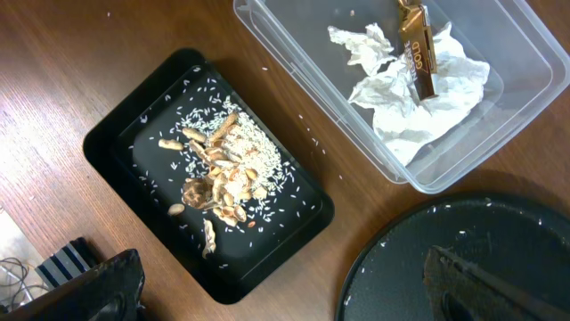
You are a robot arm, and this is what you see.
1. Side of the brownish wrapper scrap with respect to the end effector: left or right? Answer in a sentence.
Relative to my fingers, the brownish wrapper scrap is on my right.
2. How far in the gripper's pointing direction does the brownish wrapper scrap lie beyond the fingertips? Measure in cm. Answer in a sentence.
Counting only the direction the gripper points, the brownish wrapper scrap is ahead of the jaw tips by 29.2 centimetres.
